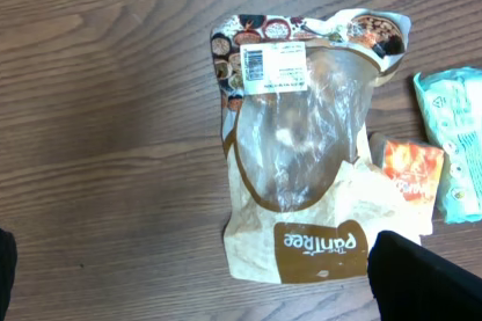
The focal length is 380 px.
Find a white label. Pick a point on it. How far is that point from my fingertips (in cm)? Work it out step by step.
Where the fingertips would meet: pixel (184, 246), depth ≈ 9.5 cm
White label: pixel (272, 60), depth ≈ 28.6 cm
Forward = object depth − fingertip depth = 28.6 − 9.5 = 19.1 cm
Right of the fingertips ≈ 6.5 cm
Down from the fingertips ≈ -7.4 cm
Distance = √(forward² + right² + down²) = √(19.1² + 6.5² + (-7.4)²) = 21.5 cm
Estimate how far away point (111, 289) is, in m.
0.34
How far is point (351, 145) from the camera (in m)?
0.28
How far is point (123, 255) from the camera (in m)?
0.34
